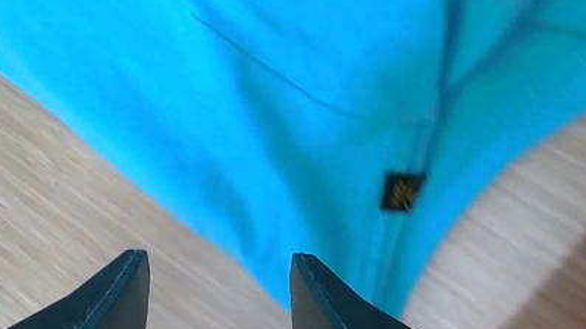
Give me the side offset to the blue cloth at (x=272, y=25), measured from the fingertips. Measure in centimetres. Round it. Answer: 2 centimetres to the right
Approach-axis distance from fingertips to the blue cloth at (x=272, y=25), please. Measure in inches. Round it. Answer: Approx. 5 inches
